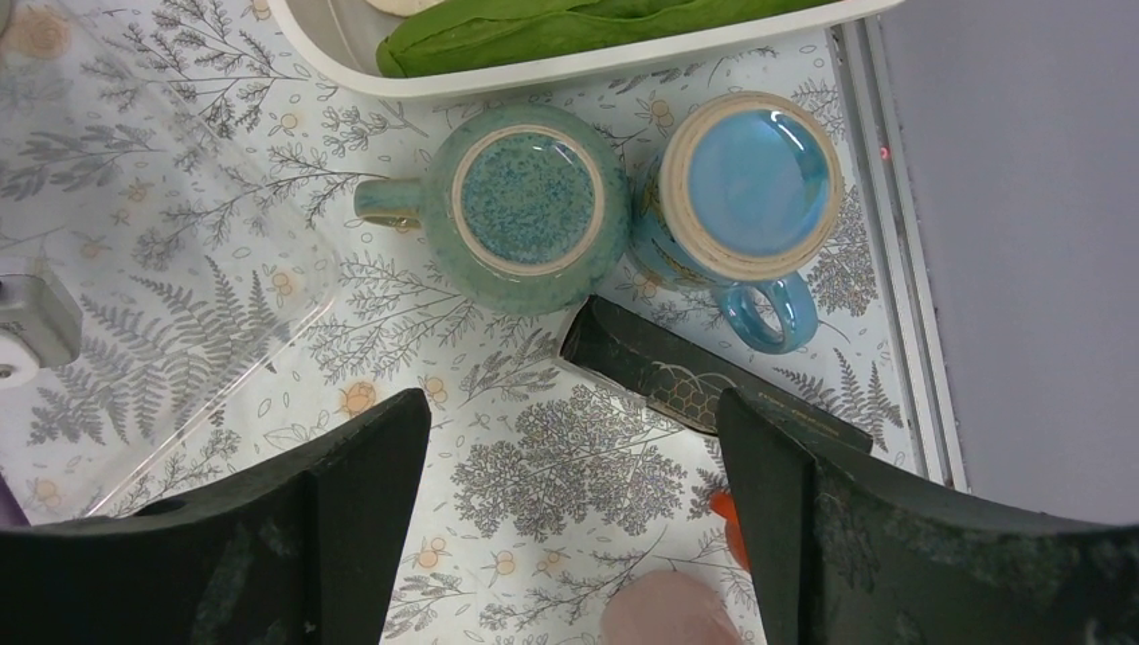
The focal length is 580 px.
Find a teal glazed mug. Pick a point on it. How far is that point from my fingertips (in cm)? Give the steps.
Where the fingertips would meet: at (571, 400), depth ≈ 14.9 cm
Teal glazed mug: at (738, 198), depth ≈ 25.3 cm
Forward = object depth - fingertip depth = 25.3 - 14.9 = 10.4 cm
Right of the fingertips ≈ 7.2 cm
Down from the fingertips ≈ -7.5 cm
Straight-line distance = sqrt(forward^2 + right^2 + down^2) = sqrt(10.4^2 + 7.2^2 + (-7.5)^2) = 14.7 cm
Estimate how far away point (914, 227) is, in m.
0.404
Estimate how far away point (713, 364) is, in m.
0.323
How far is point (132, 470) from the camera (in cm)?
33.7
